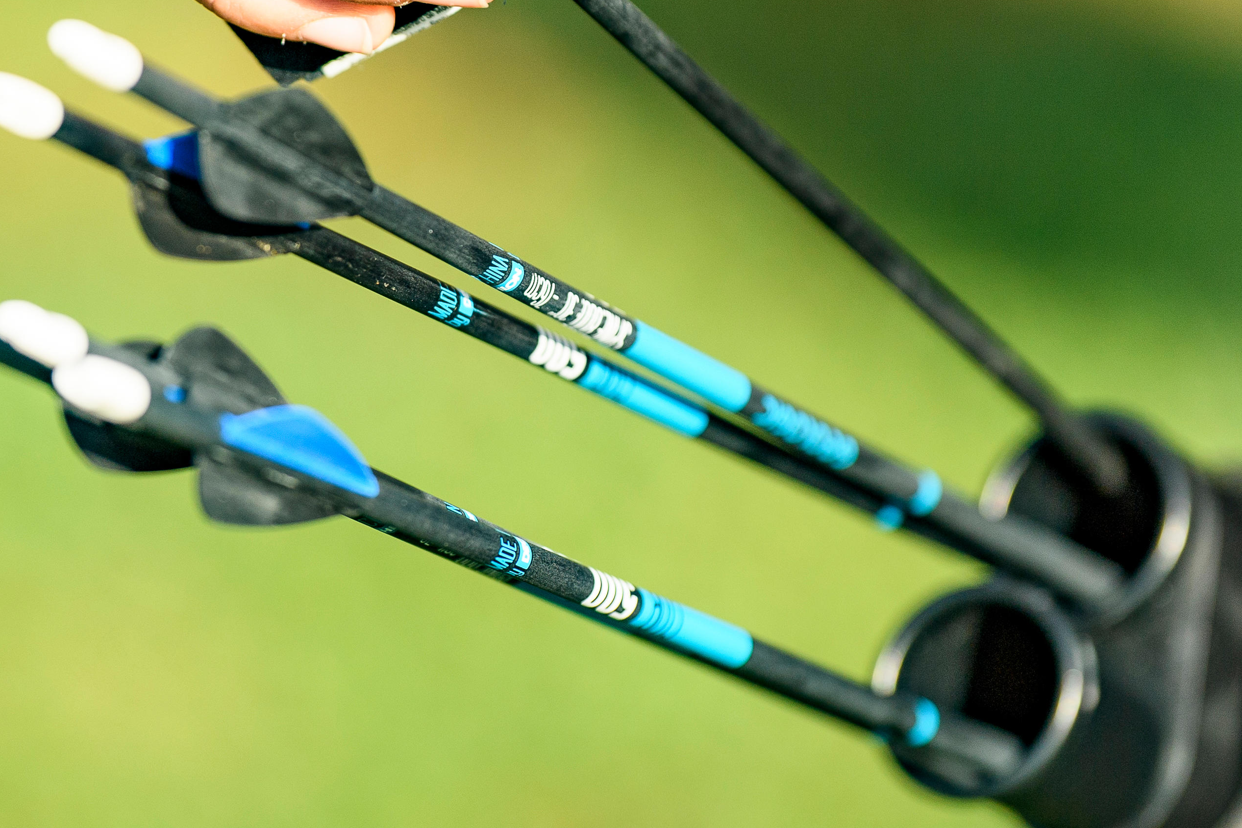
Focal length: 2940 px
Query: Jaw opening for the arrow shaft at pixel x=552, y=355?
Result: 0.005 m
Query: Find the depth of the circular tube opening at pixel x=991, y=677.
(1) 1.453 m
(2) 0.671 m
Result: (2) 0.671 m
Query: Looking at the circular tube opening at pixel x=991, y=677, how wide is it?
(1) 0.187 m
(2) 0.090 m
(3) 0.044 m
Result: (3) 0.044 m
